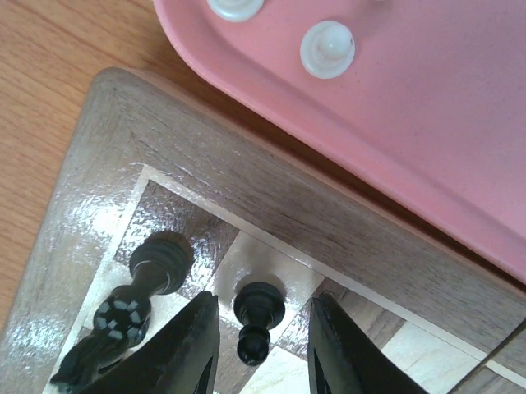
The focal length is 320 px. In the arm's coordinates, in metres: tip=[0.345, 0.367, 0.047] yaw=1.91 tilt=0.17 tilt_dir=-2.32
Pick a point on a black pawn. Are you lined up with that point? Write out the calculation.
Black pawn: pixel (260, 303)
Where the gripper would land: (266, 310)
Error right in the picture ≈ -0.002 m
Error up in the picture ≈ 0.003 m
Picture right, in the arm's axes = (cos(yaw), sin(yaw)) = (cos(1.91), sin(1.91)) = (-0.333, 0.943)
Picture up, in the arm's axes = (-sin(yaw), cos(yaw)) = (-0.943, -0.333)
Move = error right * picture right + error up * picture up = -0.002 * (-0.333, 0.943) + 0.003 * (-0.943, -0.333) = (-0.002, -0.003) m
Goal = tip + move = (0.345, 0.367) + (-0.002, -0.003) = (0.343, 0.364) m
Distance to move = sqrt((-0.002)^2 + (-0.003)^2) = 0.004 m
Lined up (within 0.02 m)? 0.004 < 0.02, so yes
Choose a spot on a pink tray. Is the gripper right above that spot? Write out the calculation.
Pink tray: pixel (422, 118)
Where the gripper would land: (266, 310)
Error right in the picture ≈ 0.047 m
Error up in the picture ≈ 0.055 m
Picture right, in the arm's axes = (cos(yaw), sin(yaw)) = (cos(1.91), sin(1.91)) = (-0.333, 0.943)
Picture up, in the arm's axes = (-sin(yaw), cos(yaw)) = (-0.943, -0.333)
Move = error right * picture right + error up * picture up = 0.047 * (-0.333, 0.943) + 0.055 * (-0.943, -0.333) = (-0.068, 0.026) m
Goal = tip + move = (0.345, 0.367) + (-0.068, 0.026) = (0.277, 0.393) m
Distance to move = sqrt((-0.068)^2 + 0.026^2) = 0.073 m
Lined up (within 0.02 m)? 0.073 >= 0.02, so no
